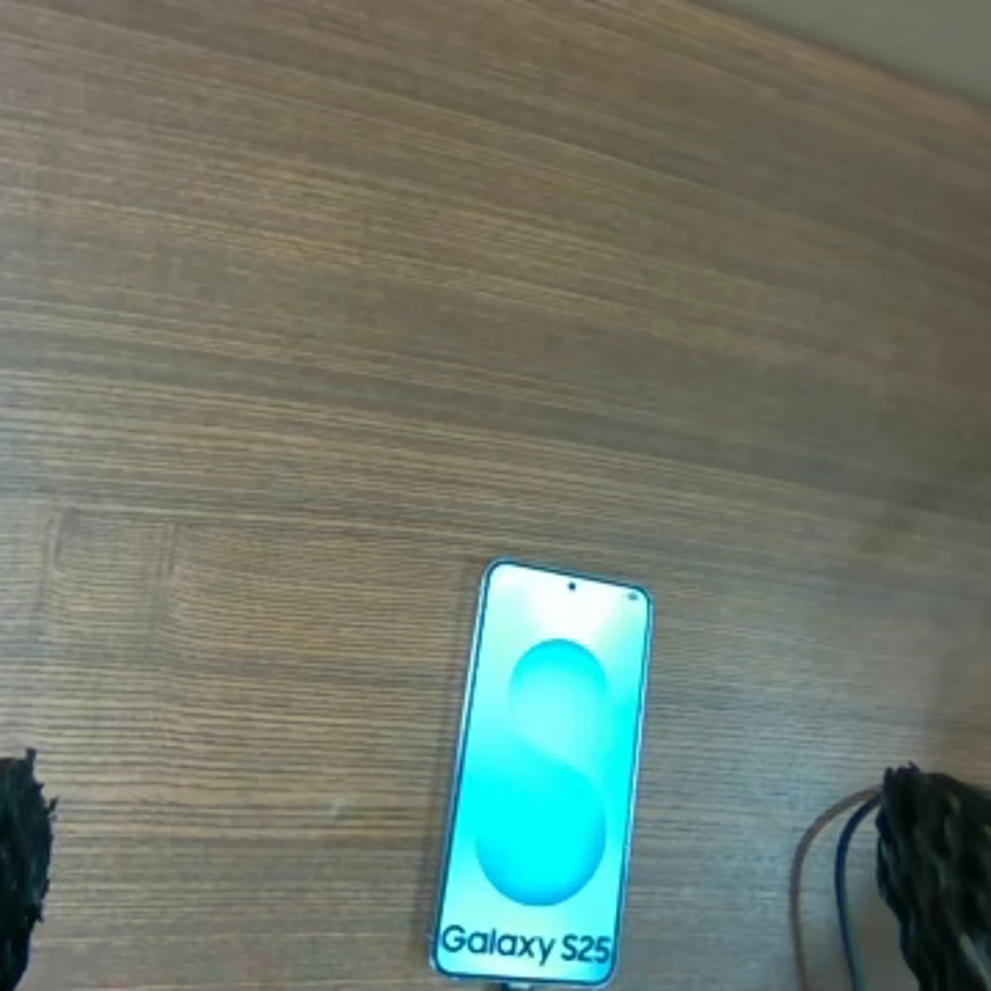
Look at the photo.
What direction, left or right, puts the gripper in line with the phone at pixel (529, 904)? right
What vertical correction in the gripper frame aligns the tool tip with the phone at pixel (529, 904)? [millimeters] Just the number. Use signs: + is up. -196
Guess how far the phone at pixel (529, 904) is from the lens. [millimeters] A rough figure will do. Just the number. 315
